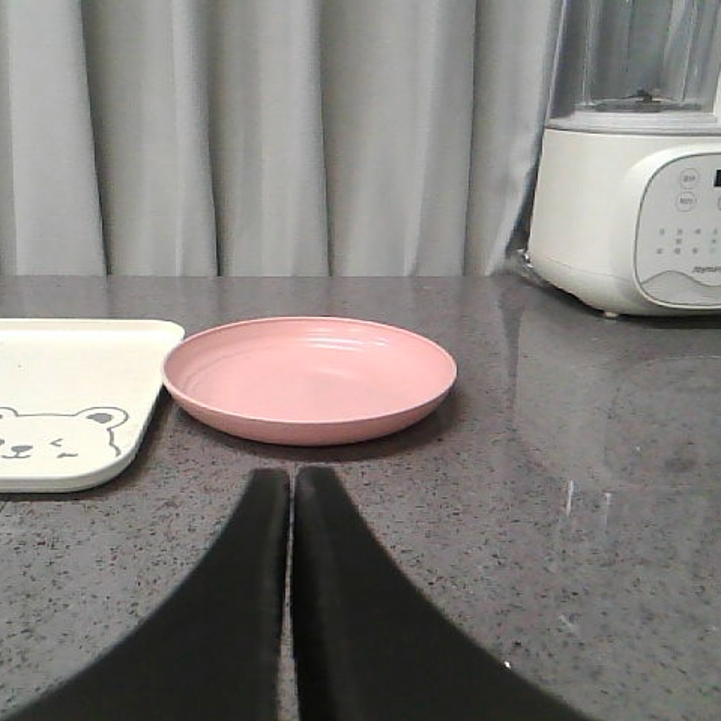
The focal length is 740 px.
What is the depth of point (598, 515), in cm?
37.7
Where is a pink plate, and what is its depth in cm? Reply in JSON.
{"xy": [292, 382], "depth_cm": 52.6}
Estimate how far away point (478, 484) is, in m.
0.405
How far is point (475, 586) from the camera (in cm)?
32.3
